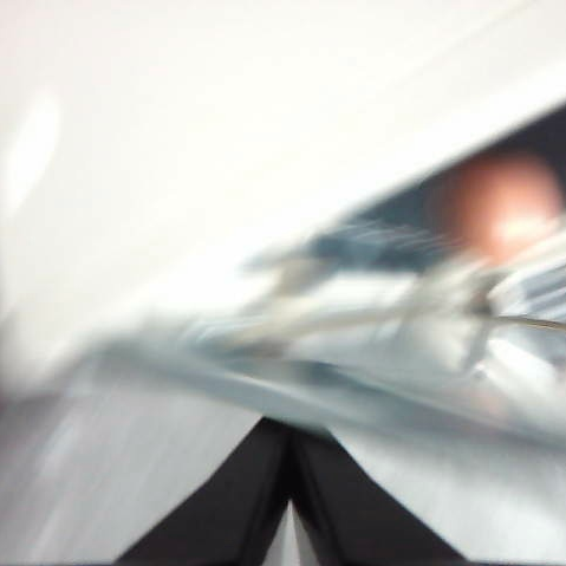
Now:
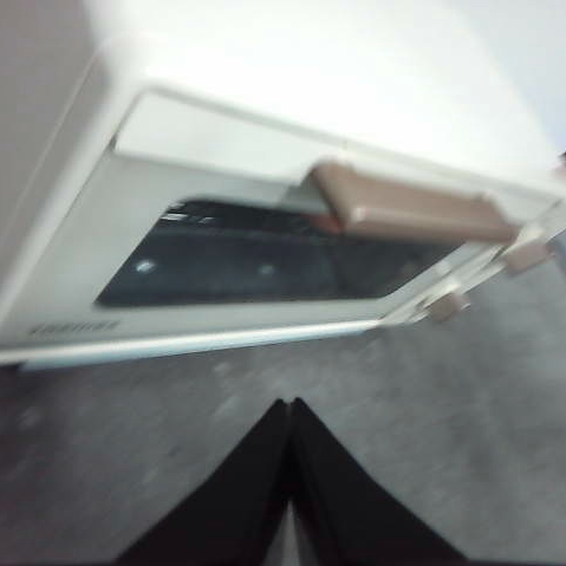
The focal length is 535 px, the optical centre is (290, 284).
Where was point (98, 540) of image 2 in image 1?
out of view
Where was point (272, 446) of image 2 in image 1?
on the gripper
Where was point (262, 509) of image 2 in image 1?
on the gripper
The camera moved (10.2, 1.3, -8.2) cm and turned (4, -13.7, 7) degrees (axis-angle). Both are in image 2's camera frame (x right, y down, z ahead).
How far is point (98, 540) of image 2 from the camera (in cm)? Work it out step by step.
Same point in image 1: out of view, so can't triangulate
Depth ≈ 26.1 cm
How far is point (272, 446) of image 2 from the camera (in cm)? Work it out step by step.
Same point in image 1: it moves with the camera, so can't triangulate
Depth ≈ 9.7 cm
